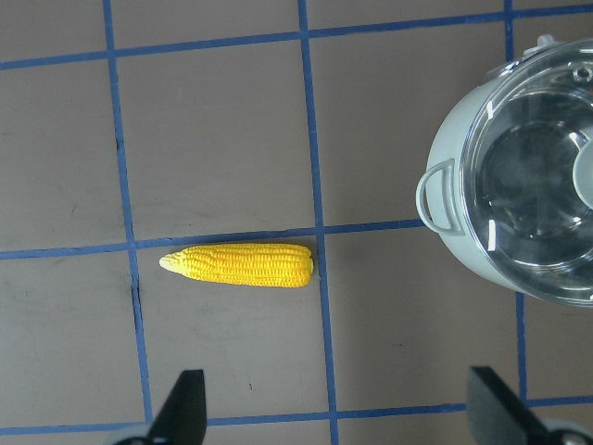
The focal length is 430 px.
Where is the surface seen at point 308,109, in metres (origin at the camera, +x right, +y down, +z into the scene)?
(0.009, -0.137, 0.525)

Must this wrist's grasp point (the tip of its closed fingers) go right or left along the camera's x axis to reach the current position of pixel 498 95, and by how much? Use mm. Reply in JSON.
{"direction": "right", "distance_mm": 165}

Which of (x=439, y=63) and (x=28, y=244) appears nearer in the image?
(x=439, y=63)

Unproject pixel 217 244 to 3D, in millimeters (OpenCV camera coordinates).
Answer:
(-105, 28, 542)

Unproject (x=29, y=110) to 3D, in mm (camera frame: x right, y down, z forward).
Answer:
(-343, -140, 539)

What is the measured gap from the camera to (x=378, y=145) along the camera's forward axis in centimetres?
52.4

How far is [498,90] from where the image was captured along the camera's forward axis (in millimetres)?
384

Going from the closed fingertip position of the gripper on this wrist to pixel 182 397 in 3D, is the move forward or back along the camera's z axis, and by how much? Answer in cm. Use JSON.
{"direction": "back", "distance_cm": 3.5}

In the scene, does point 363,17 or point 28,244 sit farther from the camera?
point 28,244

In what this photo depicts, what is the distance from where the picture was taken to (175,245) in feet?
1.786

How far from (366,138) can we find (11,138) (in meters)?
0.448

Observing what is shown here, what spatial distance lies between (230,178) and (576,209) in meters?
0.401

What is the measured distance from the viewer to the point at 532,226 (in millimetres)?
479

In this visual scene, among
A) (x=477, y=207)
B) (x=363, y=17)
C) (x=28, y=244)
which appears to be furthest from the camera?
(x=28, y=244)

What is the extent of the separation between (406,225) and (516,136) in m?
0.156

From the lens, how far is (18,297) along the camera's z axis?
55.7 centimetres

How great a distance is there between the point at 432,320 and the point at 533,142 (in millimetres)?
238

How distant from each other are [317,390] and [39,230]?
1.352 feet

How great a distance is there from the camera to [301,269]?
49.4 cm

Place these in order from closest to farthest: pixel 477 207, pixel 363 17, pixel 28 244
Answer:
1. pixel 477 207
2. pixel 363 17
3. pixel 28 244

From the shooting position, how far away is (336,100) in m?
0.523

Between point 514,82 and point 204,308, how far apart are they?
1.401 feet

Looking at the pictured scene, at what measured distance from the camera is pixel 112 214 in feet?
1.786

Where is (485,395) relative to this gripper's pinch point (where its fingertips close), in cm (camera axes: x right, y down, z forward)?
(4.5, -0.5, -2.9)

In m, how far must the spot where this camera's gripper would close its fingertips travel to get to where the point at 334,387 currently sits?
0.418

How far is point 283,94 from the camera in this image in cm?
52.5

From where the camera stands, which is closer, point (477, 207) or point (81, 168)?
point (477, 207)
